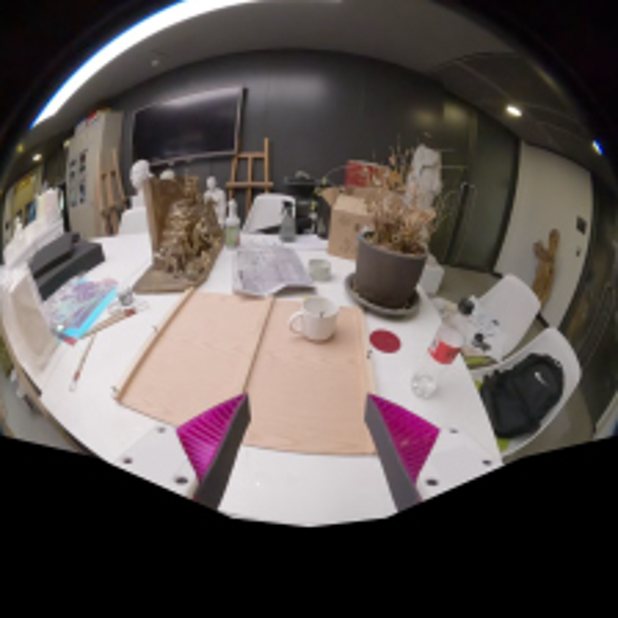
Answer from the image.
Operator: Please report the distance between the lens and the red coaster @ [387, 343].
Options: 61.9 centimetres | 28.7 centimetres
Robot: 61.9 centimetres
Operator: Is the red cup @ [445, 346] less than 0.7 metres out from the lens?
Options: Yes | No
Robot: Yes
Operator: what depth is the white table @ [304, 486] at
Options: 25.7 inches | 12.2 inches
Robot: 12.2 inches
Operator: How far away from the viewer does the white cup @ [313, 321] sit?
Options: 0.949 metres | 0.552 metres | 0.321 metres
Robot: 0.552 metres
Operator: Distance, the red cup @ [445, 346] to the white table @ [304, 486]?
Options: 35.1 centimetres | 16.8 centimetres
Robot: 35.1 centimetres
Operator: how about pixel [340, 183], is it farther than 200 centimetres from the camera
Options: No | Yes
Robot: Yes
